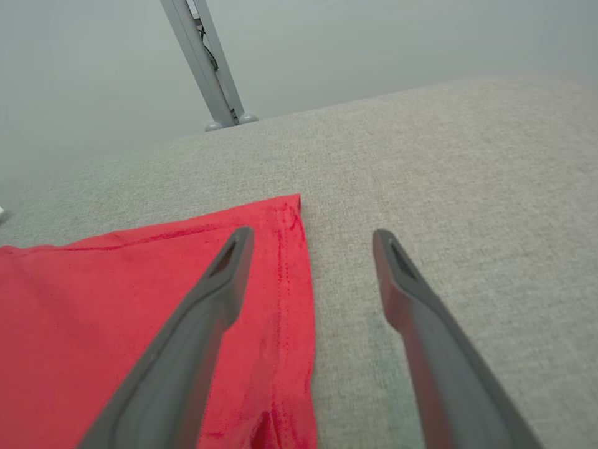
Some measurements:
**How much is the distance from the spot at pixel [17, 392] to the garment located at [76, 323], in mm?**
Best guess: 38 millimetres.

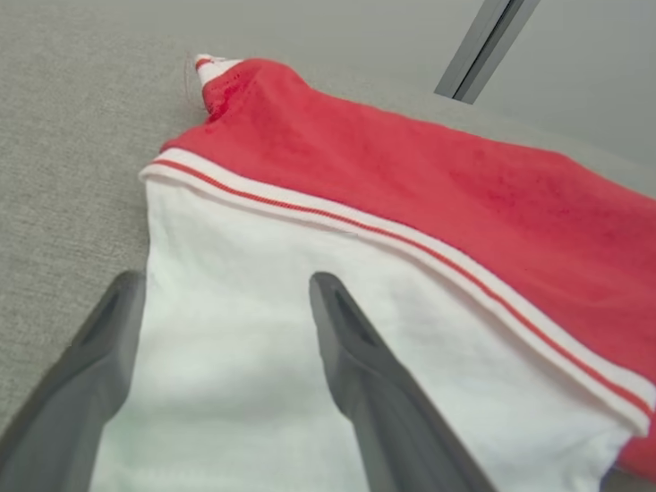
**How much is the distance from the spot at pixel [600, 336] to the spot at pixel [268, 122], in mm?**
Best guess: 136 millimetres.

